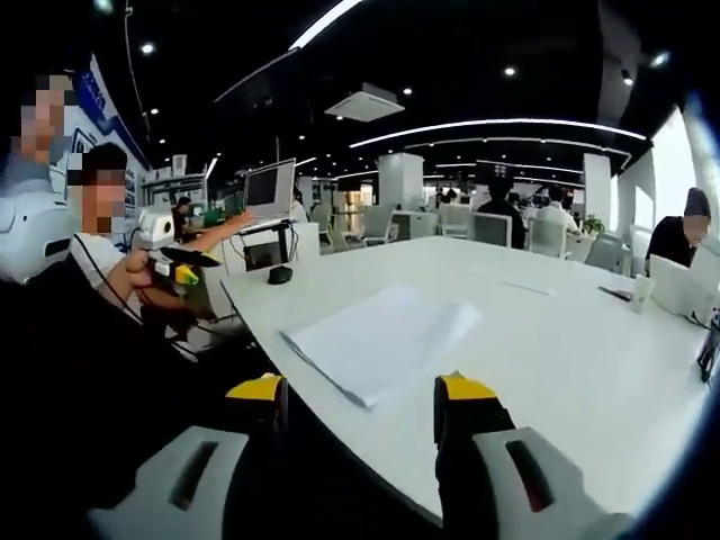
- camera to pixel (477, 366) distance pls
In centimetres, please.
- Roughly 26.5 cm
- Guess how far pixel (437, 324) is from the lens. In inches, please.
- Roughly 15.0 in
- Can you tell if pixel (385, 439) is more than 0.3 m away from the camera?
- No
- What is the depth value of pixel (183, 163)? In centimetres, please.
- Roughly 332.1 cm
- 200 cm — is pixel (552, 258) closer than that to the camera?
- Yes
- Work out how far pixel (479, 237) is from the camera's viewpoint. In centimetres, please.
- Roughly 214.2 cm
